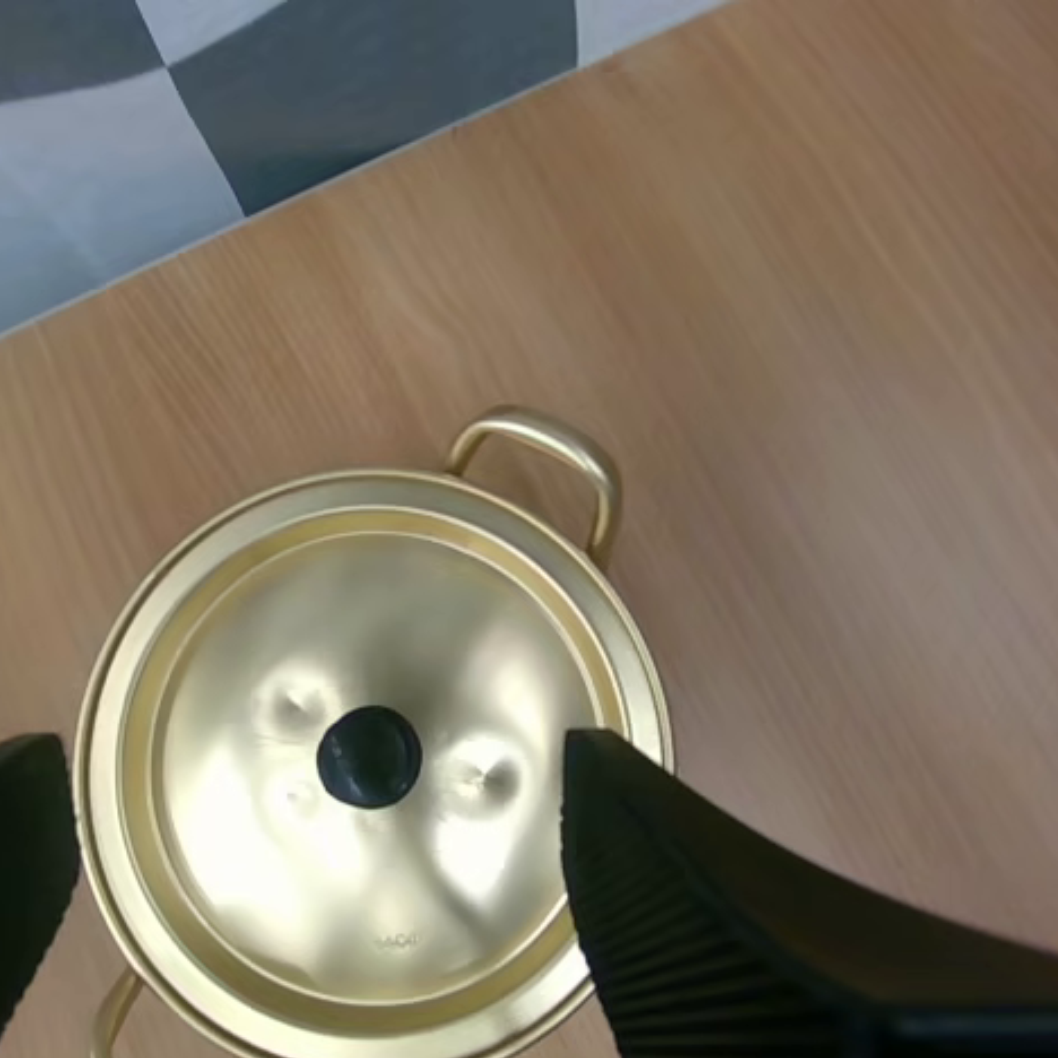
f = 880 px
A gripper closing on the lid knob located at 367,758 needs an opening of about 1.1 inches.
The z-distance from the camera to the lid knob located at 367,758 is 8.9 inches.
